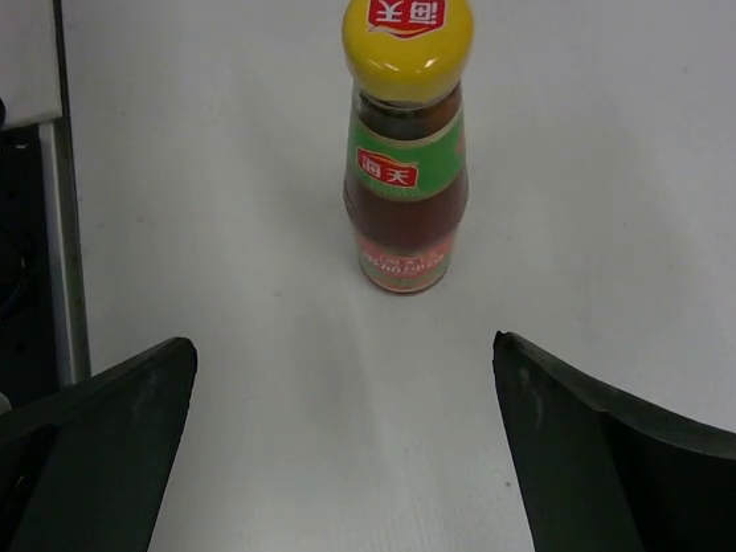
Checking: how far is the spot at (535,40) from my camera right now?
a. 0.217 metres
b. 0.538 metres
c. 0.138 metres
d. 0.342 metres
d. 0.342 metres
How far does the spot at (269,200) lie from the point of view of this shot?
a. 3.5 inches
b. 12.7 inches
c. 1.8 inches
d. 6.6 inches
b. 12.7 inches
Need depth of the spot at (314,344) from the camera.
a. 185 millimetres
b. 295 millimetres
b. 295 millimetres
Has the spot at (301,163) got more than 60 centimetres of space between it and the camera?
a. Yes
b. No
b. No
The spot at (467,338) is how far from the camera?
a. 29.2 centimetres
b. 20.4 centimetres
a. 29.2 centimetres
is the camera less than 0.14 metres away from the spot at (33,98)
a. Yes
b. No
b. No
